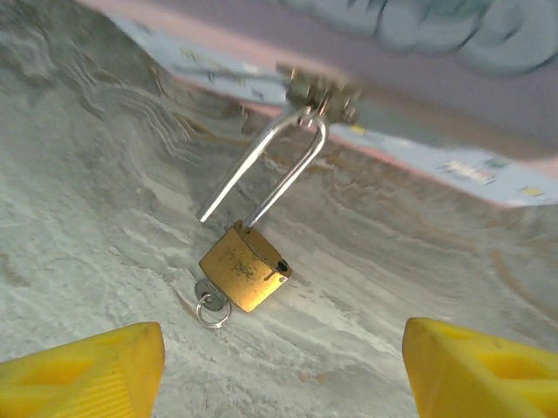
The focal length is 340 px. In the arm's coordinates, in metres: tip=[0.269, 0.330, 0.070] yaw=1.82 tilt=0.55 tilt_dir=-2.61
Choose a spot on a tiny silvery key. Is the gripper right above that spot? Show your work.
Tiny silvery key: pixel (207, 300)
Going straight down, the gripper lands at: (304, 301)
Offset right in the image ≈ -0.042 m
Offset up in the image ≈ 0.000 m
Image right, in the arm's axes = (cos(yaw), sin(yaw)) = (cos(1.82), sin(1.82)) = (-0.247, 0.969)
Image up, in the arm's axes = (-sin(yaw), cos(yaw)) = (-0.969, -0.247)
Move = offset right × image right + offset up × image up = -0.042 × (-0.247, 0.969) + 0.000 × (-0.969, -0.247) = (0.010, -0.041) m
Target = tip + move = (0.269, 0.330) + (0.010, -0.041) = (0.279, 0.289) m
Distance to move = √(0.010² + (-0.041)²) = 0.042 m
Lined up (within 0.02 m)? 0.042 ≥ 0.02, so no
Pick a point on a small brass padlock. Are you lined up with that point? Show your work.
Small brass padlock: pixel (245, 267)
Going straight down, the gripper lands at: (304, 301)
Offset right in the image ≈ -0.021 m
Offset up in the image ≈ 0.017 m
Image right, in the arm's axes = (cos(yaw), sin(yaw)) = (cos(1.82), sin(1.82)) = (-0.247, 0.969)
Image up, in the arm's axes = (-sin(yaw), cos(yaw)) = (-0.969, -0.247)
Move = offset right × image right + offset up × image up = -0.021 × (-0.247, 0.969) + 0.017 × (-0.969, -0.247) = (-0.011, -0.025) m
Target = tip + move = (0.269, 0.330) + (-0.011, -0.025) = (0.258, 0.305) m
Distance to move = √((-0.011)² + (-0.025)²) = 0.027 m
Lined up (within 0.02 m)? 0.027 ≥ 0.02, so no
